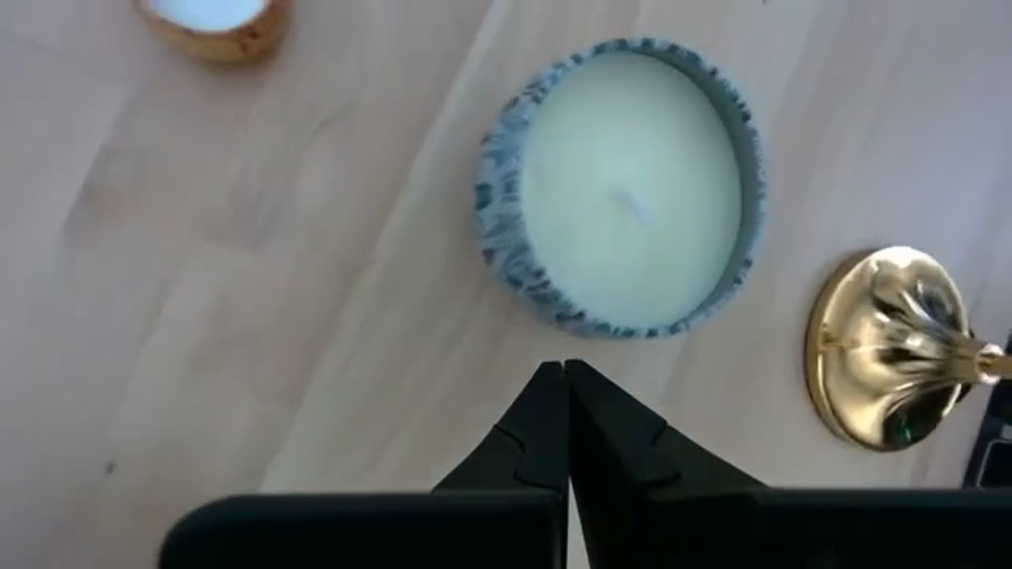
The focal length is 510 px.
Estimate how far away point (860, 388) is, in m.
0.158
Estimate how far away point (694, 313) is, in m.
0.108
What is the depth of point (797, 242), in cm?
15.7
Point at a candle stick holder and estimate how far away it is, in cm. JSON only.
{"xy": [897, 361], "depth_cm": 15.6}
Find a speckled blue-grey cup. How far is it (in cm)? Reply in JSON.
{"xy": [508, 252], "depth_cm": 9.9}
